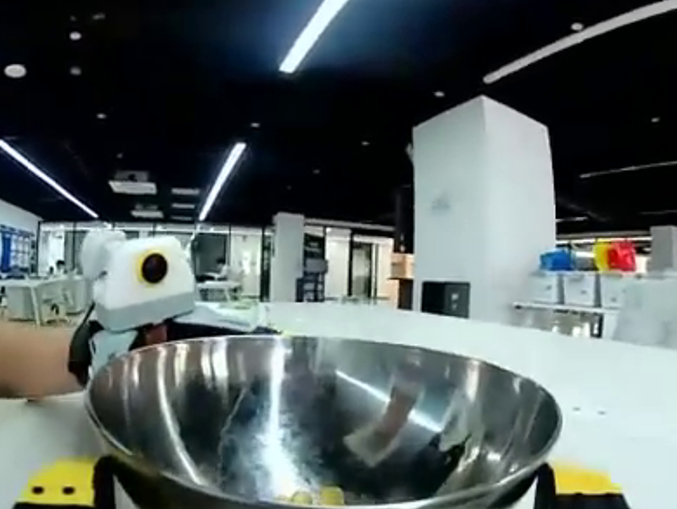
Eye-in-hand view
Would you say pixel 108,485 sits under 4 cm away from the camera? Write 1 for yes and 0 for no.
0
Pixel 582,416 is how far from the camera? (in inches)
Estimated at 12.8 in.
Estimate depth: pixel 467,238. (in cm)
It's about 296.7 cm away.
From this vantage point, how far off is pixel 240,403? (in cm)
Maybe 18.2 cm.
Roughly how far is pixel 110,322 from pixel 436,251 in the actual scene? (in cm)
326.4 cm or so.
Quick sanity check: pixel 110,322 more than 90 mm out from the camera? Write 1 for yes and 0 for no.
1
